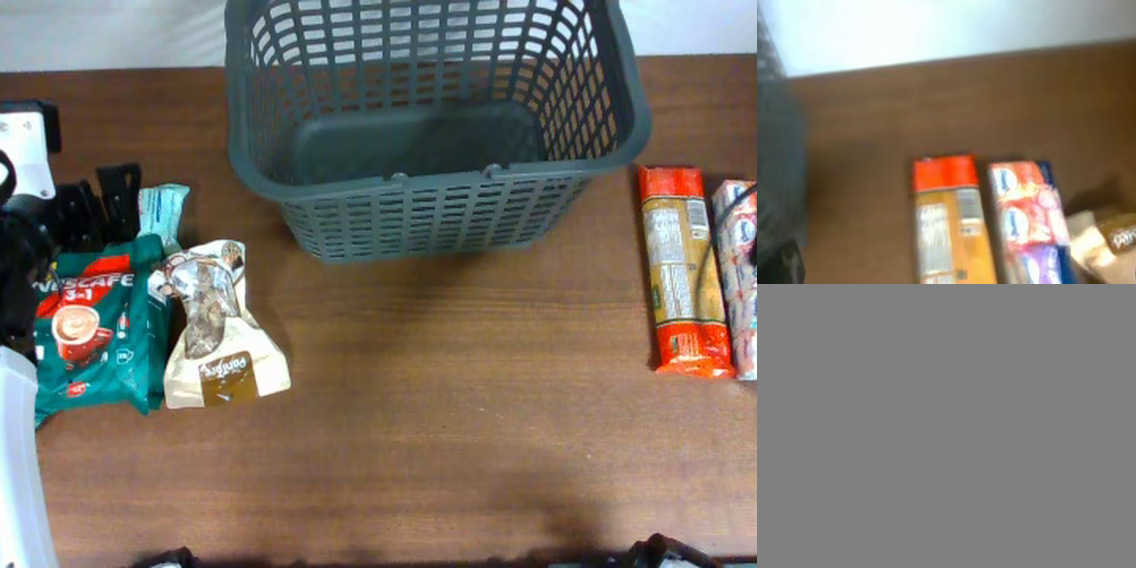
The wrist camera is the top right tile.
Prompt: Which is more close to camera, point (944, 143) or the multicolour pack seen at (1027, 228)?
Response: the multicolour pack seen at (1027, 228)

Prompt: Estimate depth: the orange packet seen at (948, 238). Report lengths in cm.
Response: 39.3 cm

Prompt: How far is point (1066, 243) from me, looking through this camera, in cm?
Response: 35.5 cm

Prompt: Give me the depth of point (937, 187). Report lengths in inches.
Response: 16.9 in

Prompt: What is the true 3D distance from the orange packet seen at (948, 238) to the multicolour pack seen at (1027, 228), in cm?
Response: 9.1 cm

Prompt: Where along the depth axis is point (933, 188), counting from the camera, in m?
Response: 0.428 m

